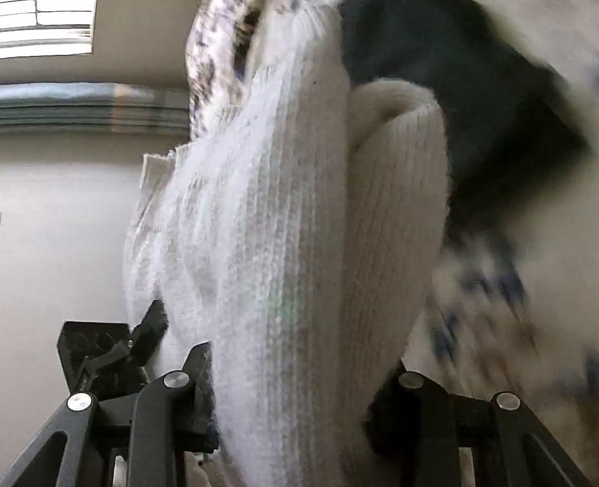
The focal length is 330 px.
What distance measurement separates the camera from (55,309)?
45.86 inches

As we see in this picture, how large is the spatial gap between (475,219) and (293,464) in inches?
5.04

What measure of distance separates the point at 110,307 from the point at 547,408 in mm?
1611

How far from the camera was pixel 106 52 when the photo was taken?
122.6cm

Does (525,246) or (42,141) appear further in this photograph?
(42,141)

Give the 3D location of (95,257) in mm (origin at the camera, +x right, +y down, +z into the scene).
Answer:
(-980, 74, 1388)

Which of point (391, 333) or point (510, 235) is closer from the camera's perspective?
point (391, 333)

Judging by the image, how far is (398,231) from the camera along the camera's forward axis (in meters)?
0.074

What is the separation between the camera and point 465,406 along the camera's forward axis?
7.0cm

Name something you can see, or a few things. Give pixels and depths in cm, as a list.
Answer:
- dark garment [460, 81]: 12.1 cm

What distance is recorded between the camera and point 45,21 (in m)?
0.964

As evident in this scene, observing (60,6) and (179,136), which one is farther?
(179,136)

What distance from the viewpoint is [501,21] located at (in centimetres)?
10.9

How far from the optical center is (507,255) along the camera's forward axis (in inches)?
4.88

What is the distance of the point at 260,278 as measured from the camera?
0.211ft

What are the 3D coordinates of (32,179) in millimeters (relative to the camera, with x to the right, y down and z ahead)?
(-1377, -318, 1285)

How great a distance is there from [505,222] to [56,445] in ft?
0.552
